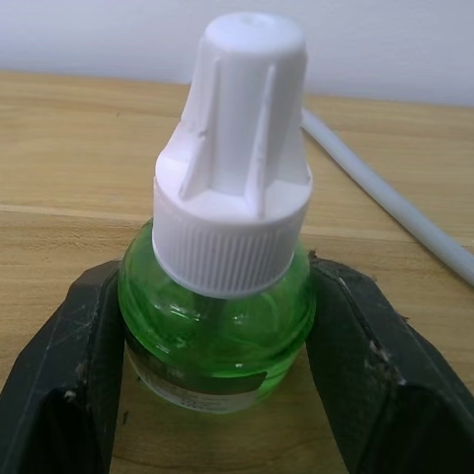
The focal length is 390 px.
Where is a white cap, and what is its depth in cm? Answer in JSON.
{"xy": [233, 180], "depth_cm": 5.8}
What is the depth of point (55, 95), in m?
0.18
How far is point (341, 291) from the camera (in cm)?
7.3
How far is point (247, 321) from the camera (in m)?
0.07
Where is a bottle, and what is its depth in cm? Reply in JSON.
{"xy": [217, 296], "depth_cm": 6.6}
